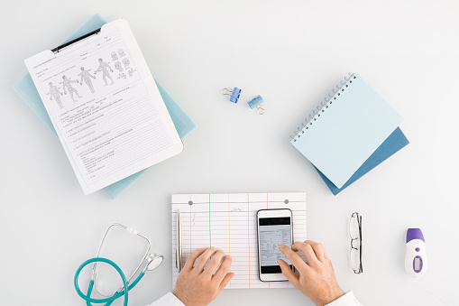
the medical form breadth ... 0.2m
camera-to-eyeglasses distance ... 1.3m
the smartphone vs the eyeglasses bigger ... The smartphone
